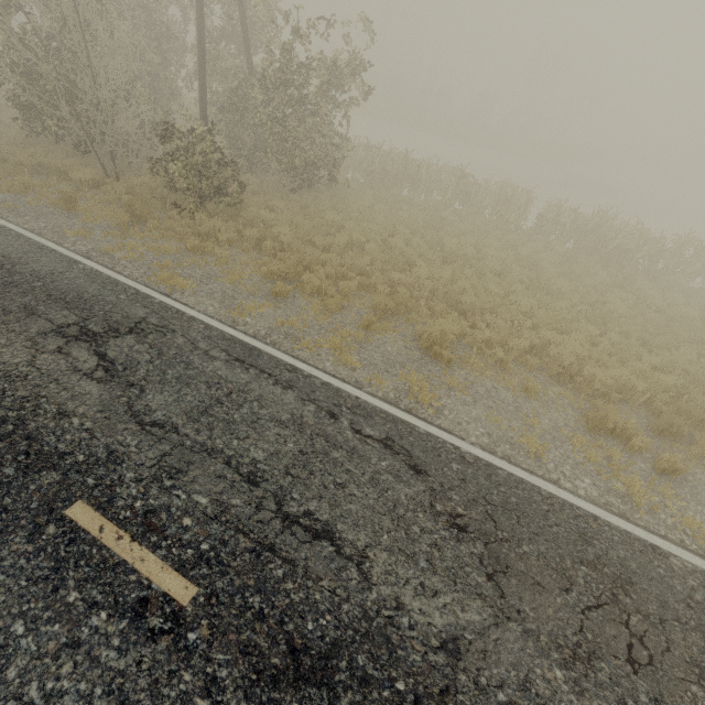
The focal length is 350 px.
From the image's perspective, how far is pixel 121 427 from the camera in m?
4.79

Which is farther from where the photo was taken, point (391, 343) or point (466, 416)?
point (391, 343)

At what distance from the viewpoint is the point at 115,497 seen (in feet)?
13.4

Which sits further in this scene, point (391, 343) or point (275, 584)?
point (391, 343)

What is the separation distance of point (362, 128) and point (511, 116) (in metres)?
26.4

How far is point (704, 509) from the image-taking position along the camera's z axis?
571 cm

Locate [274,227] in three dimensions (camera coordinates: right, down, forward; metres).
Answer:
(-2.51, -4.05, 11.41)

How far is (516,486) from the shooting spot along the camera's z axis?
5242 mm

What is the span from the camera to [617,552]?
4684 millimetres

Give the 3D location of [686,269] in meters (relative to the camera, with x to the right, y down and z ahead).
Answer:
(13.15, -3.27, 13.87)

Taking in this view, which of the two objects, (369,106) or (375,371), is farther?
(369,106)

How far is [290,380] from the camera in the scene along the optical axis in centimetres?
613

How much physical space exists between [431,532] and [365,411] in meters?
2.09

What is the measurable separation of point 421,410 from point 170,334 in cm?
481

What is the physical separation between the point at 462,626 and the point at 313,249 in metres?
9.24

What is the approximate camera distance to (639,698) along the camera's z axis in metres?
3.46

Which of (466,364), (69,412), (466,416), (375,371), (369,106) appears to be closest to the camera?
(69,412)

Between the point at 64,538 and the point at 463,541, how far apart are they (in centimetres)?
447

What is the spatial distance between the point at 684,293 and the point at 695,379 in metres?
6.21

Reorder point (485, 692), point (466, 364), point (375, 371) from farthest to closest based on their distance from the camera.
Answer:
point (466, 364) → point (375, 371) → point (485, 692)

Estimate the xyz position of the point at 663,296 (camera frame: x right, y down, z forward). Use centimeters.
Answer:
(1174, -210, 1330)
